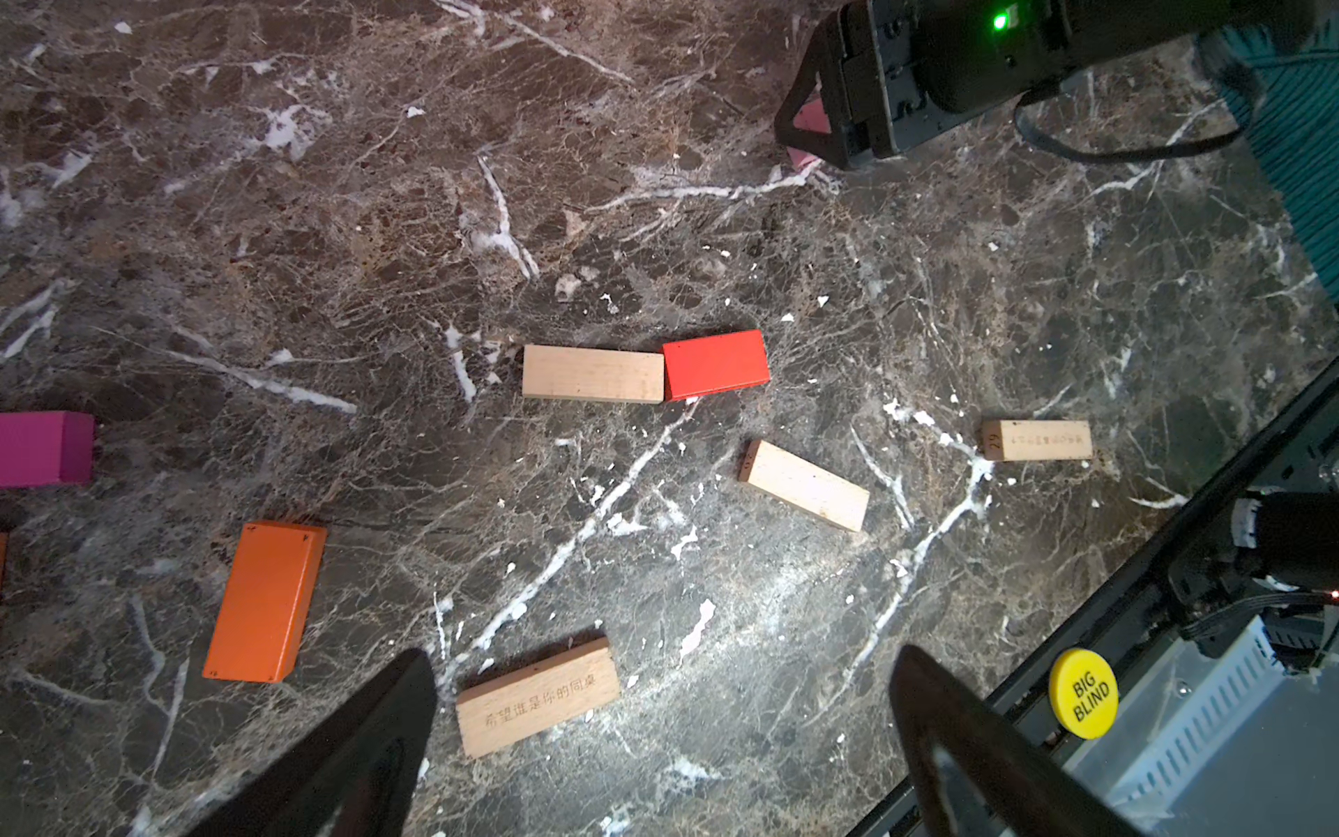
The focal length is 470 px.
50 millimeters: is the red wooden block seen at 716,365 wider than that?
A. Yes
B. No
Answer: B
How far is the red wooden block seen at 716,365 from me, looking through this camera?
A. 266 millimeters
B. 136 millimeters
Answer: A
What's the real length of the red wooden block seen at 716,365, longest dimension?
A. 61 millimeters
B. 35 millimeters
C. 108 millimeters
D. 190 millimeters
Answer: A
